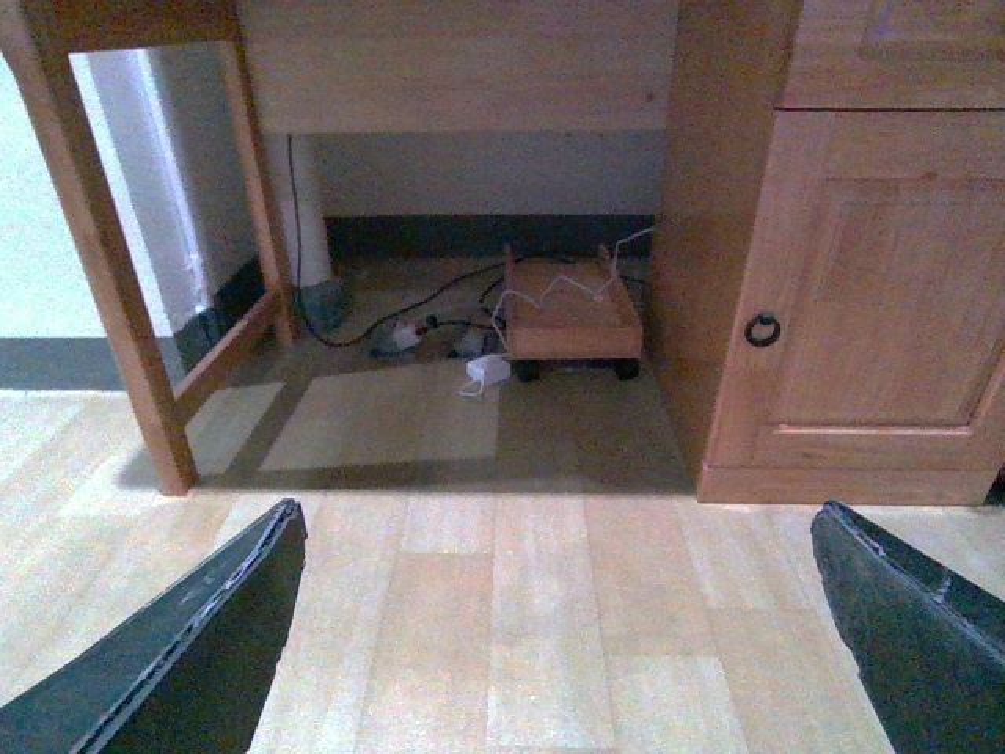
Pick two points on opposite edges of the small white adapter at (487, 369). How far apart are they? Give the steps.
True span ≈ 7.8 cm
Edges: (469, 377), (507, 362)
Span in pixels = √((507 - 469)² + (377 - 362)²) = 41 px
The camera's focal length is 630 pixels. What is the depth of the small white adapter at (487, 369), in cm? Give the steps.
Depth = focal length · true span / span in pixels = 630 · 7.8 / 41 = 119.9 cm
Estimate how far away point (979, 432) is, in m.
0.832
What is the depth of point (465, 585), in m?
0.773
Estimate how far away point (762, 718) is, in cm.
62.0
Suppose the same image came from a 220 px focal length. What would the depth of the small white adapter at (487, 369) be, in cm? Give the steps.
Depth = focal length · true span / span in pixels = 220 · 7.8 / 41 = 41.9 cm
